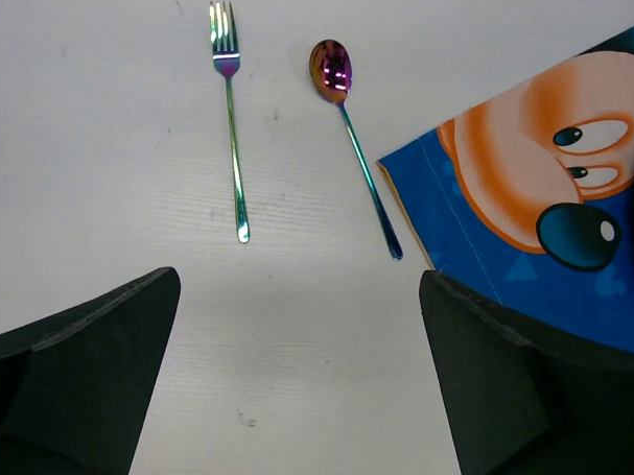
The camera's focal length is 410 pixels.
Figure out whether the fork lies left or right of the hand.
Should be left.
What distance along the pointing axis separates the jaws from the fork (centimetres)?
Estimated 28.9 cm.
Which direction and how far sideways to align the fingertips with the iridescent spoon at (329, 60) (centimetres)?
Should be 1.7 cm to the right.
How far does the arm still need to advance before the fingertips are even with the iridescent spoon at (329, 60) (centimetres)?
Around 25.8 cm to go.
